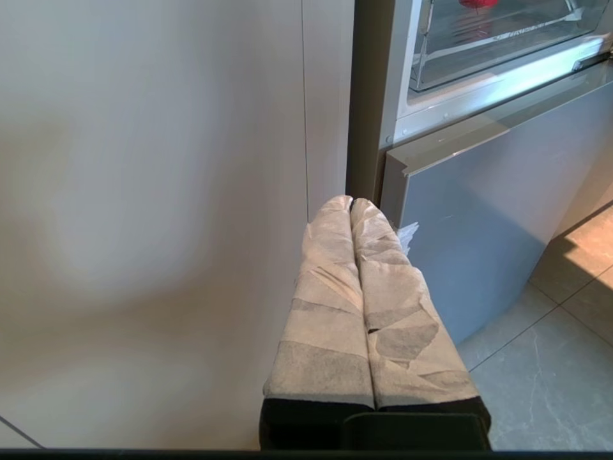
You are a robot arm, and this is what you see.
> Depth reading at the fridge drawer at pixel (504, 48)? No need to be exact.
27 inches, roughly.
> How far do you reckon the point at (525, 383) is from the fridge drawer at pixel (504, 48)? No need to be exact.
They're about 36 inches apart.
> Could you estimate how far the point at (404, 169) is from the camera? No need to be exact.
The point at (404, 169) sits about 22 inches away.
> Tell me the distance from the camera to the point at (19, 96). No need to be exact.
Looks like 13 inches.
